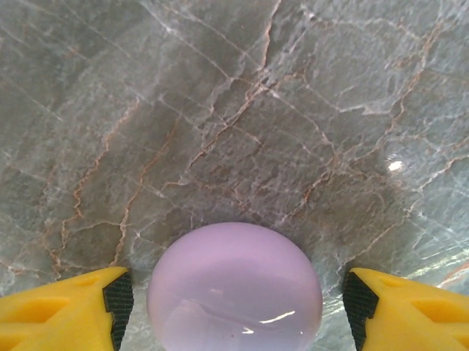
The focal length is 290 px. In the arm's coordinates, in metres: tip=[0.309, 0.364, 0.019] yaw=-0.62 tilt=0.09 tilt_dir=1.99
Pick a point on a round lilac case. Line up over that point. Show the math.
Round lilac case: pixel (234, 289)
Spot straight below the gripper: (238, 280)
Offset right in the image ≈ 0.000 m
Offset up in the image ≈ 0.011 m (measured parallel to the ground, though from here the point appears below the landing spot)
Image right, in the arm's axes = (cos(yaw), sin(yaw)) = (cos(-0.62), sin(-0.62)) = (0.814, -0.581)
Image up, in the arm's axes = (-sin(yaw), cos(yaw)) = (0.581, 0.814)
Move = offset right * image right + offset up * image up = 0.000 * (0.814, -0.581) + 0.011 * (0.581, 0.814) = (0.006, 0.009) m
New position = tip + move = (0.309, 0.364) + (0.006, 0.009) = (0.315, 0.373) m
Length of the move = sqrt(0.006^2 + 0.009^2) = 0.011 m
Lined up already (within 0.02 m)? 0.011 < 0.02, so yes
